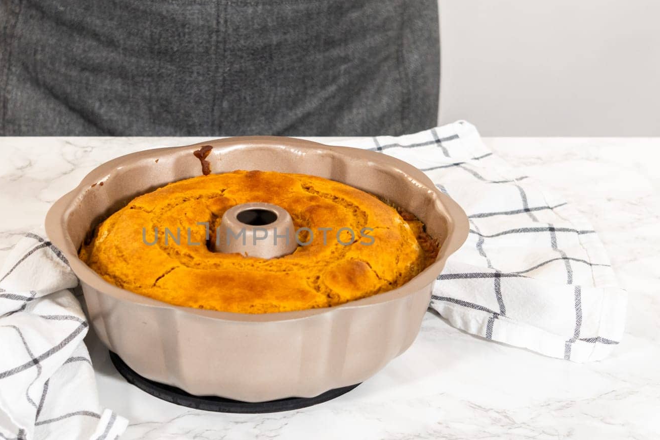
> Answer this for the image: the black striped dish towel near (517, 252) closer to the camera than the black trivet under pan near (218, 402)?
no
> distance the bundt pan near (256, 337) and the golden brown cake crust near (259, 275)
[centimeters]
Roughly 4.9 cm.
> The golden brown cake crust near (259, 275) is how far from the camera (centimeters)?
Looks like 70.1 cm.
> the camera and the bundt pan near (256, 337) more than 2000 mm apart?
no
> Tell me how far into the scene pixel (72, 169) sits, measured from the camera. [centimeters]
About 101.5 cm from the camera.
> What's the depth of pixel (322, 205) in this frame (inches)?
About 30.6 in.
